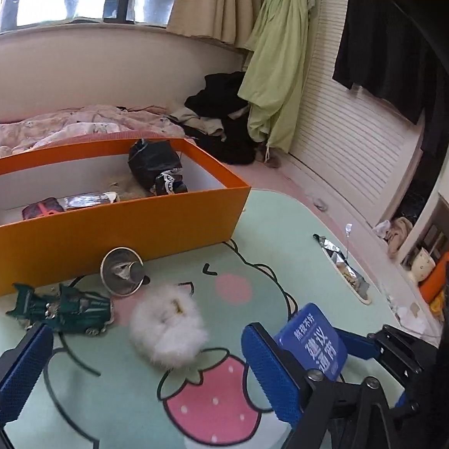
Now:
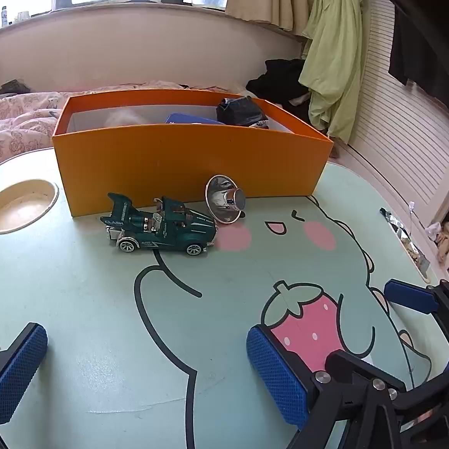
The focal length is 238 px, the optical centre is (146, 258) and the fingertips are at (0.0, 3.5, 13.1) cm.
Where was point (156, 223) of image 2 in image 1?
[54, 312]
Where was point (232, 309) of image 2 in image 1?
[129, 385]
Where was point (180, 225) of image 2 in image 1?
[75, 314]
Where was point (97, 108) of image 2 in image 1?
[11, 171]
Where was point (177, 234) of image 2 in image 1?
[74, 321]
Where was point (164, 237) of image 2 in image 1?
[63, 324]
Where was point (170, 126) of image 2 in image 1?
[64, 214]
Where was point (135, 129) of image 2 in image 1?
[30, 223]
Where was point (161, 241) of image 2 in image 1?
[61, 328]
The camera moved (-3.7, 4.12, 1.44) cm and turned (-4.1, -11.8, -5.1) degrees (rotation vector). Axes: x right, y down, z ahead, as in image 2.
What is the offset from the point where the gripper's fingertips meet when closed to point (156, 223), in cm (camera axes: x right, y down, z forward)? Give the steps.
Match in image 1: (54, 312)
Lens distortion: small
Without the rotation = (54, 312) rotated by (4.1, 11.8, 5.1) degrees = (104, 286)
Parallax in y = 286 - 223 = 63 px
Pixels from centre = 286 - 258 = 28 px
Depth = (focal length × move down - pixels from centre × move ahead) / parallax = (238 × 4.12 - 28 × 1.44) / 63 = (980.56 - 40.32) / 63 = 940.24 / 63 = 14.9 cm
Right of the camera = (x - centre x) × depth / focal length = (156 - 146) × 14.9 / 238 = 0.6 cm
Down from the camera = (y - centre y) × depth / focal length = (223 - 258) × 14.9 / 238 = -2.2 cm
From the fingertips = (right, down, depth) - fingertips = (0.6, -2.2, 14.9) - (0.0, 3.5, 13.1) = (0.6, -5.7, 1.8) cm
Between the fingers? no
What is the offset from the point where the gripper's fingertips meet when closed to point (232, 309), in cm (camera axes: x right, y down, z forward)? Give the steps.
Match in image 1: (129, 385)
Lens distortion: too large to triangulate
Depth by eye ≈ 12.5 cm
Right of the camera ≈ 4.8 cm
Down from the camera ≈ 2.9 cm
From the fingertips = (right, down, depth) - fingertips = (4.8, 2.9, 12.5) - (0.0, 3.5, 13.1) = (4.8, -0.6, -0.6) cm
Between the fingers? maybe
